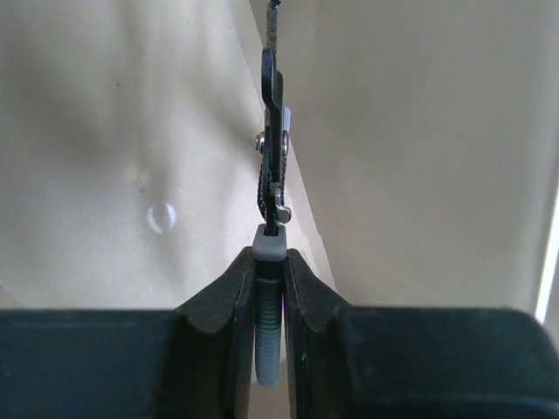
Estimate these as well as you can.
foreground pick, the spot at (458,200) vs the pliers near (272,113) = the pliers near (272,113)
